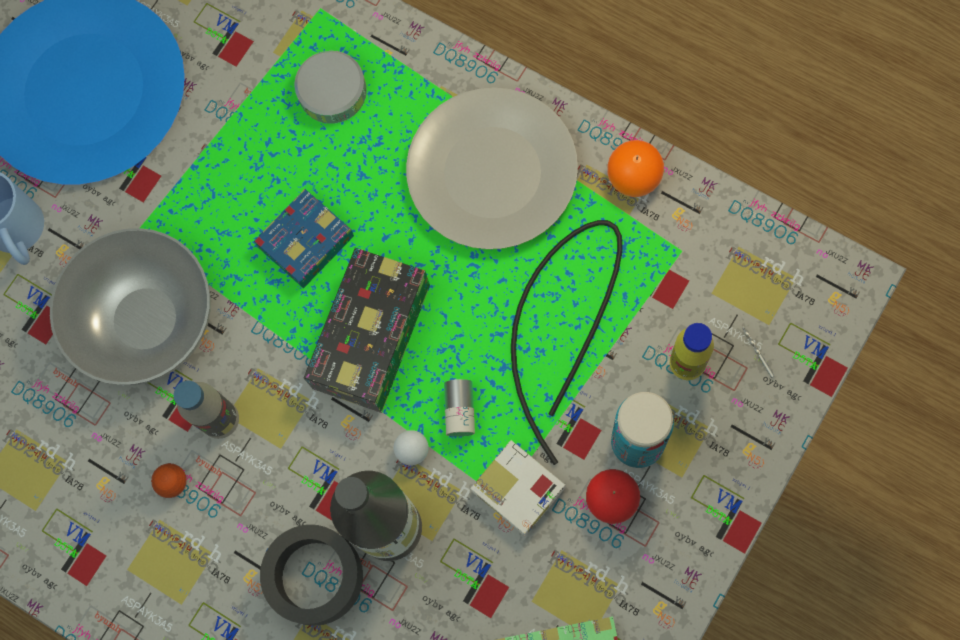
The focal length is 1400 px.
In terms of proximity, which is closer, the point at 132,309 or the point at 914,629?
the point at 132,309

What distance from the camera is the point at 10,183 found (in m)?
1.62

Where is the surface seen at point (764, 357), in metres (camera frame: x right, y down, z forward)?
(0.330, 0.043, 1.618)

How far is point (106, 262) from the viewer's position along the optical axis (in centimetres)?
166.2

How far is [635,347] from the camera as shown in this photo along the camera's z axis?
163.0 cm

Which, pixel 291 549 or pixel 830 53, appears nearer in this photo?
pixel 291 549

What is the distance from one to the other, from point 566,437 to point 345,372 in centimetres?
26.4

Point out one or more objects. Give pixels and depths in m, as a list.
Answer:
- ball (168, 480): 1.581 m

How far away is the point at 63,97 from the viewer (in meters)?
1.75

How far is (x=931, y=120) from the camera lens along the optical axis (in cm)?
245.6

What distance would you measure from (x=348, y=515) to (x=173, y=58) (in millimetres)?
687

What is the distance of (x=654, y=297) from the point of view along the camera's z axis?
5.393ft

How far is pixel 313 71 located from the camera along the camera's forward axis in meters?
1.70

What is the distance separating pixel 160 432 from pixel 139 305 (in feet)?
0.52

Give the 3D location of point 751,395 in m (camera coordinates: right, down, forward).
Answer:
(0.312, 0.087, 1.608)

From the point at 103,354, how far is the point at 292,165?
32.1 cm

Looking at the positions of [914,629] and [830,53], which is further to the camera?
[830,53]

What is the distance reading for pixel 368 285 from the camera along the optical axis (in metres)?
1.60
